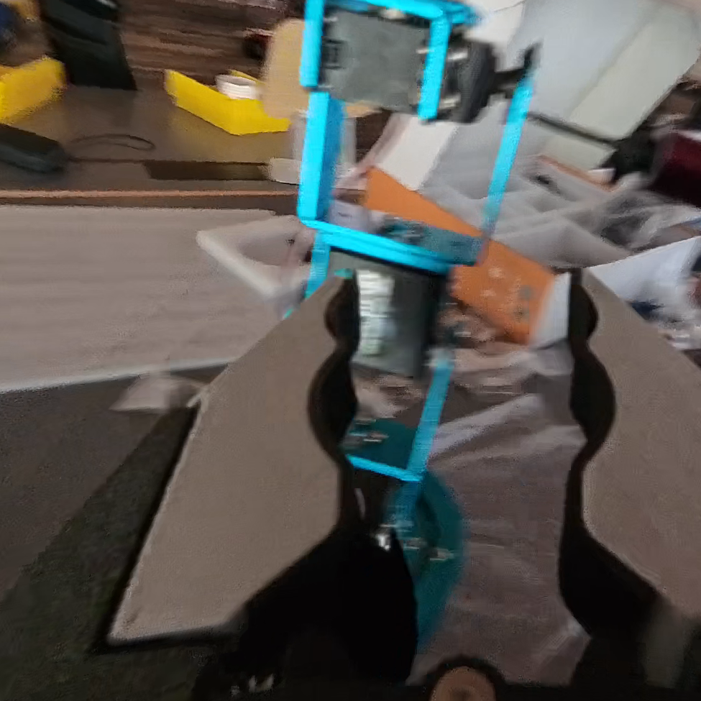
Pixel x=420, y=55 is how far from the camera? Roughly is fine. 13 cm
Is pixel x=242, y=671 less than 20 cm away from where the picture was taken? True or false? true
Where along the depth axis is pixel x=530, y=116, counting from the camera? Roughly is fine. 70 cm
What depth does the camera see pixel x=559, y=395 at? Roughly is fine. 51 cm
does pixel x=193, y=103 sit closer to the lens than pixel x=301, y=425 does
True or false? false
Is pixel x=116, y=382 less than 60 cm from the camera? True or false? true
